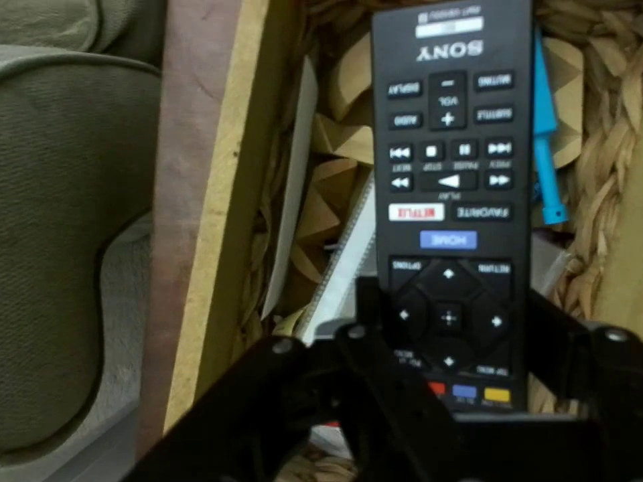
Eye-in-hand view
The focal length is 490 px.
Camera-to-remote near [449, 195] range (mm)? Its depth is about 141 mm.
Point [41, 444] and the remote near [449, 195]: distance (mm)? About 295 mm.
What depth does the camera see point [41, 444] at (mm)? About 305 mm.
Tell me whether point [378, 294] is closer to the camera than point [248, 304]. (Y/N) Y.
What's the camera depth reading for point [124, 333] (mm)? The camera is 396 mm from point [124, 333].
Tell me by how much point [366, 290] is farther from the camera than point [286, 349]. I need it in mm. Point [366, 290] is 36 mm farther back.
Tell me the distance between the camera and point [194, 67]. I need it in mm. Maybe 317 mm.
